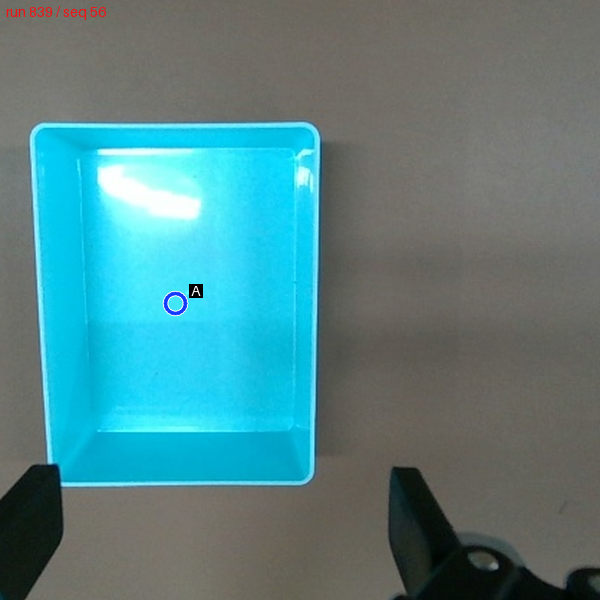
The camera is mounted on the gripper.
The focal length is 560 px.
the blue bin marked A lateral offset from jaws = Left by 3.1 inches
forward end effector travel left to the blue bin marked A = 16.6 inches
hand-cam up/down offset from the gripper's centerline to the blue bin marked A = Up by 0.4 inches
